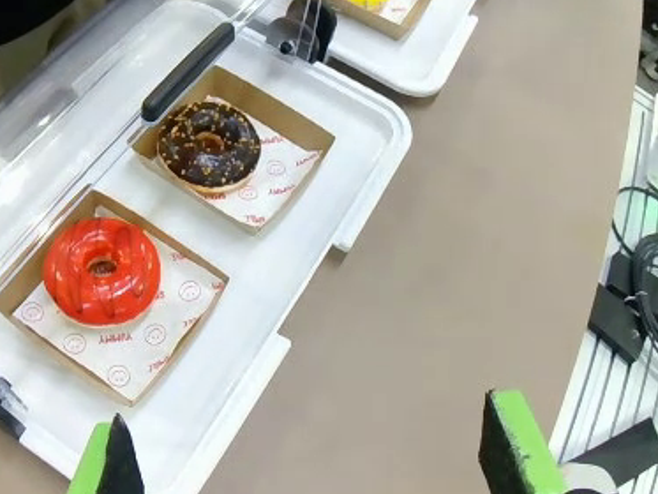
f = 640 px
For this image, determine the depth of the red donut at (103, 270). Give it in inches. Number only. 18.8
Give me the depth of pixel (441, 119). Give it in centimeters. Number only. 68.0
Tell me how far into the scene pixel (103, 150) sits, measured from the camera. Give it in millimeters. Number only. 353
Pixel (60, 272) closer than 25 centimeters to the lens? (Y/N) N.
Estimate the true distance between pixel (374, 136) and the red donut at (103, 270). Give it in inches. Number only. 11.7
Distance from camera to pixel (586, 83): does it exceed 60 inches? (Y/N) N.
